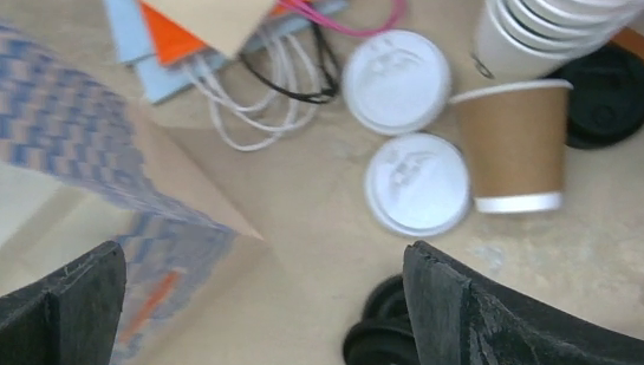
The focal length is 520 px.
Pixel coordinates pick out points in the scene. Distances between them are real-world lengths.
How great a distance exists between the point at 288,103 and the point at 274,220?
0.11 m

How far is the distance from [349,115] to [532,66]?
154 millimetres

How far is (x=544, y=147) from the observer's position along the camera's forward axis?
1.286 ft

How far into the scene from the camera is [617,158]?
458mm

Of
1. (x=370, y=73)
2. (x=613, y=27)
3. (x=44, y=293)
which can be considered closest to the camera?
(x=44, y=293)

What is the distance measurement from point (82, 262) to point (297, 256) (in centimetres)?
34.8

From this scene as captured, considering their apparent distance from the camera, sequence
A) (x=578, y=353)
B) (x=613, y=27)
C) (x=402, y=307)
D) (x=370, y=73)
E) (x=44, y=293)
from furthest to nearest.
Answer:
1. (x=370, y=73)
2. (x=402, y=307)
3. (x=613, y=27)
4. (x=44, y=293)
5. (x=578, y=353)

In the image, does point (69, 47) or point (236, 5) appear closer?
point (236, 5)

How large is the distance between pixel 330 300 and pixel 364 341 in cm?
6.5

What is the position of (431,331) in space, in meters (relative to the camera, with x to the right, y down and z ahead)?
(0.026, 0.036, 0.126)

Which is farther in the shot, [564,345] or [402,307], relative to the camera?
[402,307]

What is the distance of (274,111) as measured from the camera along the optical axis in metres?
0.48

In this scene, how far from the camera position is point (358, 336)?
0.40m

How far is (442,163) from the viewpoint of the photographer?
0.45 metres

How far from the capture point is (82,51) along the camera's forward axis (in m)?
0.50

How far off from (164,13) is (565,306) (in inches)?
17.12

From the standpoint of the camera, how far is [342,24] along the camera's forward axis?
0.49 m

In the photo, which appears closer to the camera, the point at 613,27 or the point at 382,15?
the point at 613,27

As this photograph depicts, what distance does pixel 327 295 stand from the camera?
1.490 feet

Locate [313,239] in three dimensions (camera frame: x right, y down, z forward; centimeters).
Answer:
(-0.9, 5.1, 46.2)

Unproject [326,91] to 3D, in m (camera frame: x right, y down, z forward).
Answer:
(0.003, -0.078, 0.448)

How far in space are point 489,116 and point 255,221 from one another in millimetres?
215

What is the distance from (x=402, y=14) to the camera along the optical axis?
483mm
